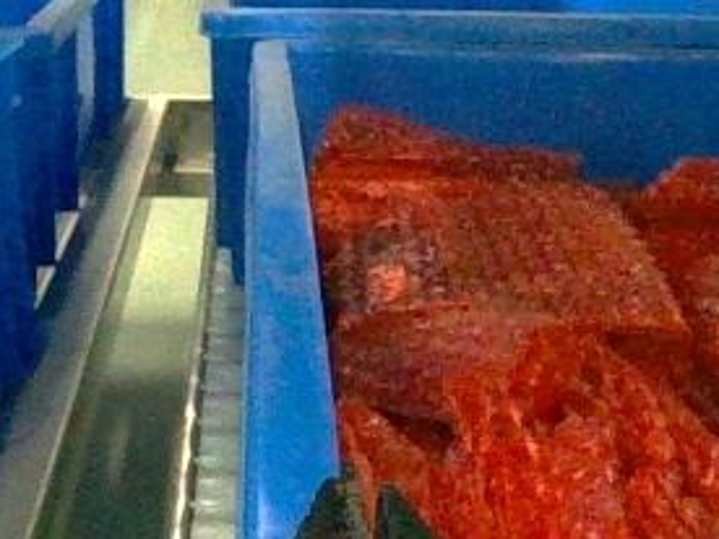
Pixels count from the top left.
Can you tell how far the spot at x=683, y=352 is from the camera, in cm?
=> 44.2cm
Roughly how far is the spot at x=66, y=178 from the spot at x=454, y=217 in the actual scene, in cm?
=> 33.4cm
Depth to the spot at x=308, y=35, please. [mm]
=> 585mm
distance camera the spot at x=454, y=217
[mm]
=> 509mm
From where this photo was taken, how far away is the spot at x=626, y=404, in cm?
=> 37.9cm
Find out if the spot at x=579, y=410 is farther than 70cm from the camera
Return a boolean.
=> False
